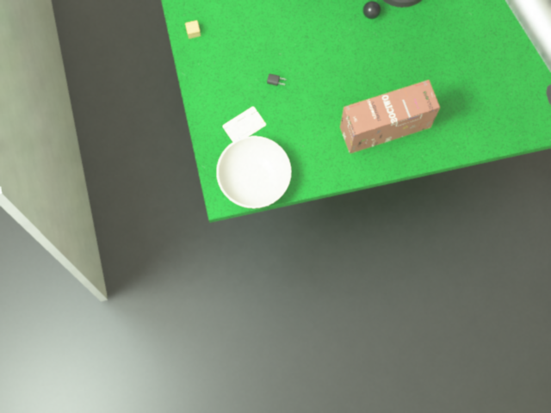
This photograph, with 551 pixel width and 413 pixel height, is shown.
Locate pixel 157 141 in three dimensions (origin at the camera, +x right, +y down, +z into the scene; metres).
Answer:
(-0.345, -0.191, 3.099)

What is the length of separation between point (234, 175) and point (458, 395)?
3.261ft

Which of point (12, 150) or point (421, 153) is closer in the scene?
point (12, 150)

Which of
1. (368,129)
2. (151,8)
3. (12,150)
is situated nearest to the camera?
(12,150)

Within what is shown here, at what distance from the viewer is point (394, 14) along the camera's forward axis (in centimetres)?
250.4

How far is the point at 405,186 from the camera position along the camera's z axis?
3068 mm

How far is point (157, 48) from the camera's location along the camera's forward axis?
3169 millimetres

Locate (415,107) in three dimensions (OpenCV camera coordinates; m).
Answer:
(0.305, -0.215, 2.299)

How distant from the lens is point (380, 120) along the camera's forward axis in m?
2.291

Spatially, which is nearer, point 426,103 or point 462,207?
point 426,103

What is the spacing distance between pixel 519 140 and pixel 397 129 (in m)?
0.300

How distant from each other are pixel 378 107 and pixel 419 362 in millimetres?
937

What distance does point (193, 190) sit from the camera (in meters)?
3.063

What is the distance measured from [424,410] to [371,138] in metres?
0.932

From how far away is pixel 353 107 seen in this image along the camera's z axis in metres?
2.299

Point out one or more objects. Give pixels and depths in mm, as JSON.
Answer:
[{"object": "card", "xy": [244, 125], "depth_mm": 2436}, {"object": "block", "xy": [193, 29], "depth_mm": 2463}]

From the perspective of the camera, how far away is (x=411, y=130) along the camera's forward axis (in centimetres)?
240.2

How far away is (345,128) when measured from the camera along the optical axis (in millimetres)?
2367
